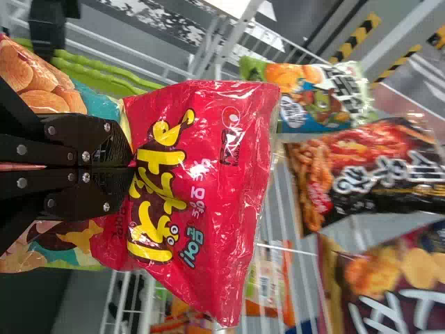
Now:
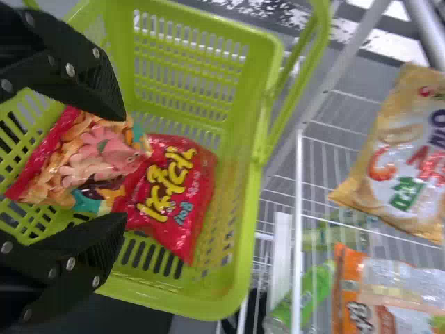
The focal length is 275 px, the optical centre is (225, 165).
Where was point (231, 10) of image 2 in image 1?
[131, 17]
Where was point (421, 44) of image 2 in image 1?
hidden
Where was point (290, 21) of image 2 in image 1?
[187, 37]
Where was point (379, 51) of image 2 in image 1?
hidden
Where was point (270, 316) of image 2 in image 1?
[146, 289]
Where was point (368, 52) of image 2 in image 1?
hidden
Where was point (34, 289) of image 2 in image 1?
on the gripper
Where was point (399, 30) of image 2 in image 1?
[276, 58]
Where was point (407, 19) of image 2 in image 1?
[283, 50]
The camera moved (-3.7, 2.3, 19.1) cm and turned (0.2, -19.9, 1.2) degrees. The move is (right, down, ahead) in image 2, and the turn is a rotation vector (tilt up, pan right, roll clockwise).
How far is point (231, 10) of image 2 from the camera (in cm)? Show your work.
In image 1: (131, 17)
Lens distortion: small
Corrected for the turn = (131, 17) rotated by (-0.2, 19.9, -1.2) degrees = (227, 27)
Shift in y = 27 - 10 = 17 px
Pixels from centre = 27 - 165 = -138 px
Depth = (focal length · move down - pixels from centre · move ahead) / shift = (275 · 2.3 - (-138) · 19.1) / 17 = (632.5 - (-2635.8)) / 17 = 3268.3 / 17 = 192.3 cm
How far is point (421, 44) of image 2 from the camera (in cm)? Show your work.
In image 1: hidden, so can't triangulate
Depth by eye ≈ 221.8 cm
